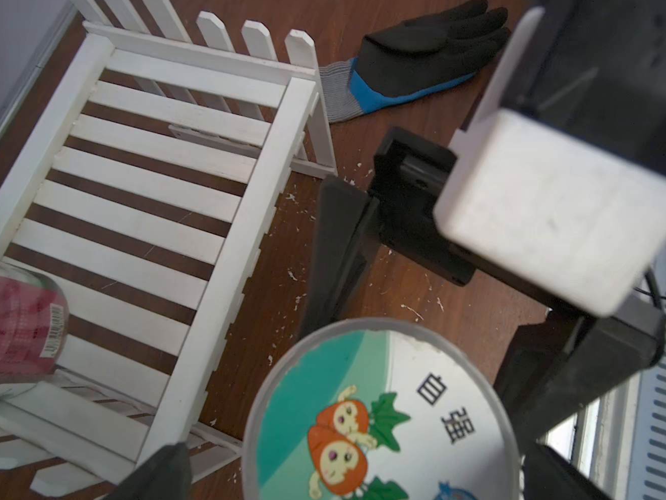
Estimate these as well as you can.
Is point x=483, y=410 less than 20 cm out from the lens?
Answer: yes
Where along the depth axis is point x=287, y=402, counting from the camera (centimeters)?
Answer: The camera is 10.3 cm from point x=287, y=402.
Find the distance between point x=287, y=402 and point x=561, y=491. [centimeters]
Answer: My estimate is 7.2 cm.
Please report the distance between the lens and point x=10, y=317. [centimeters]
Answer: Around 20.1 cm.
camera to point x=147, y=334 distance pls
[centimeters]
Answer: The camera is 23.2 cm from point x=147, y=334.
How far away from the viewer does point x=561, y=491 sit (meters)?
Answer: That's 0.071 m.
